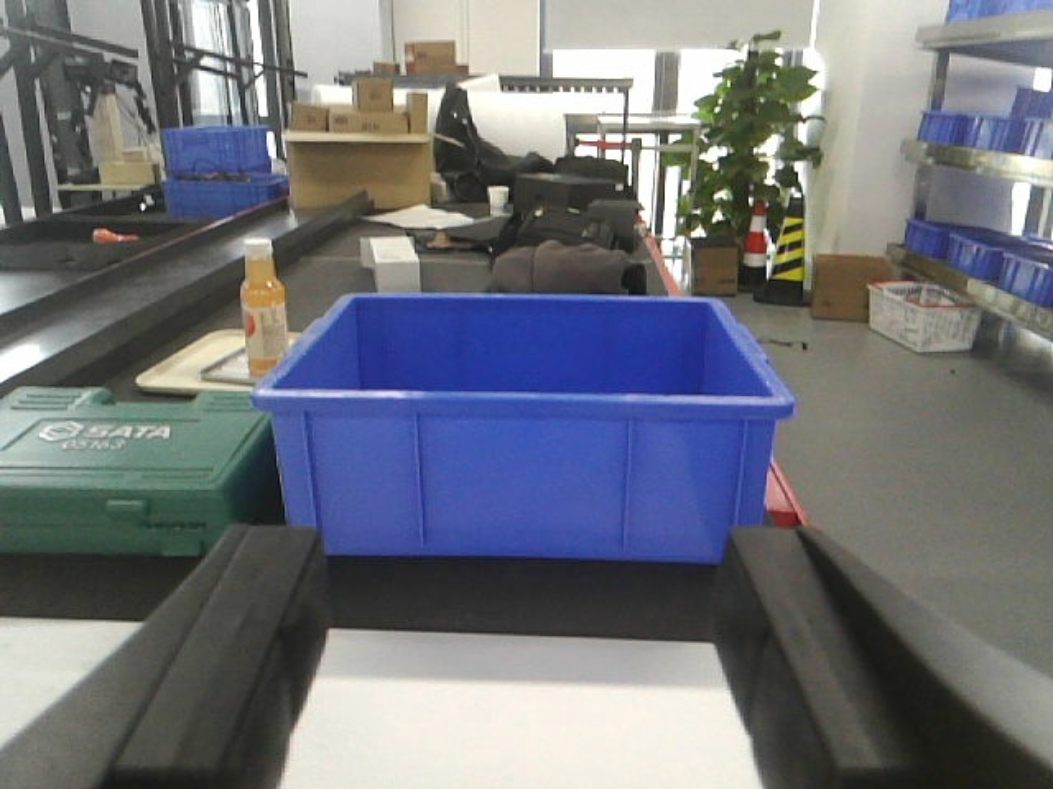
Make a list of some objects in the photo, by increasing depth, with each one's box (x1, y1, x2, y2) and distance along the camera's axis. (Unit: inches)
blue storage crate: [252, 294, 795, 562], 28.6 in
green tool case: [0, 388, 280, 556], 31.3 in
beige tray: [135, 329, 252, 394], 48.5 in
white box: [360, 235, 421, 293], 65.7 in
cardboard box: [329, 105, 408, 133], 105.0 in
cardboard box: [354, 77, 393, 113], 105.2 in
cardboard box: [405, 92, 428, 133], 105.5 in

